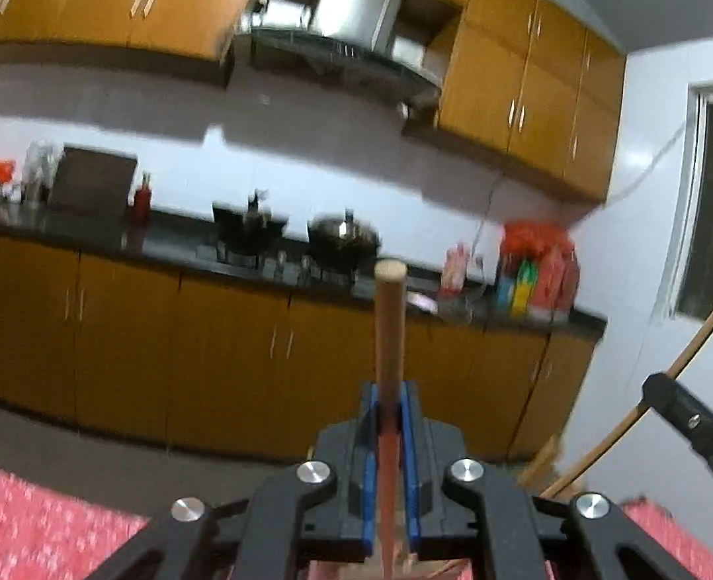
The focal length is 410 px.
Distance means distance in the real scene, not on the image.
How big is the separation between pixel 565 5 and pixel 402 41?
974 mm

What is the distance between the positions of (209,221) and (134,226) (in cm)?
35.3

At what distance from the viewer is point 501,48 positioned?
1553 mm

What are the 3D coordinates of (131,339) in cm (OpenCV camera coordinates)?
(-77.2, 16.7, 123.0)

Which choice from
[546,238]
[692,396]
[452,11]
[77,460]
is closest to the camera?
[692,396]

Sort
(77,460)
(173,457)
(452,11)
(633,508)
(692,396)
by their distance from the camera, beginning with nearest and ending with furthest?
(692,396) < (633,508) < (77,460) < (173,457) < (452,11)

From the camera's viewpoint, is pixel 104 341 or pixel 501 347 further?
pixel 501 347

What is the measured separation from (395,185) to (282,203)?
55.9cm

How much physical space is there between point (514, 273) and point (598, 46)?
4.735 feet

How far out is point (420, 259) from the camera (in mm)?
2062

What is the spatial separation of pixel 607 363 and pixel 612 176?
1029mm

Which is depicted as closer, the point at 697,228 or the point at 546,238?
the point at 697,228

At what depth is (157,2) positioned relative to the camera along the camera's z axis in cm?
115.1

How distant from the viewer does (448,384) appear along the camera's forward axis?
1.597 meters

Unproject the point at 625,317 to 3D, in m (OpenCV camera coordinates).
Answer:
(1.316, 0.134, 1.682)

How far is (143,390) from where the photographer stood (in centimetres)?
127.9

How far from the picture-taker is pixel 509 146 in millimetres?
1671

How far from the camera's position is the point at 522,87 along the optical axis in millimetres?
1623

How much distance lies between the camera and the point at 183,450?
1393 mm

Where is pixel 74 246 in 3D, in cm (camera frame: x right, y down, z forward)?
(-94.5, -14.4, 111.4)

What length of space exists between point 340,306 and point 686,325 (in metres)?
1.497

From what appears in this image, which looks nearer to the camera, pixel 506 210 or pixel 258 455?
pixel 258 455

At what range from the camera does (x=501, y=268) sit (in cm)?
210.8
